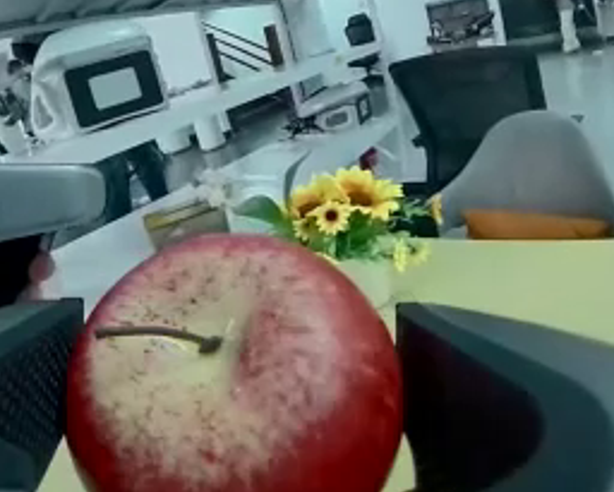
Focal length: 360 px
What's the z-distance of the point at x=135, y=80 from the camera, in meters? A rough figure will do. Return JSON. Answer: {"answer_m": 0.73}
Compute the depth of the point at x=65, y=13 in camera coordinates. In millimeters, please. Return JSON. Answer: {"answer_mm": 882}
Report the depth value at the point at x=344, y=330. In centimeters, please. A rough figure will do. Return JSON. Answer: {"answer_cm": 8}
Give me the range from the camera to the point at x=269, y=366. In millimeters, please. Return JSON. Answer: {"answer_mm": 75}
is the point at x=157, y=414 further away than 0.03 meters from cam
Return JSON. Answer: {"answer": true}
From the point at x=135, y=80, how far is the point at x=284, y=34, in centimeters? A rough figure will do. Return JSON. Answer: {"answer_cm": 155}
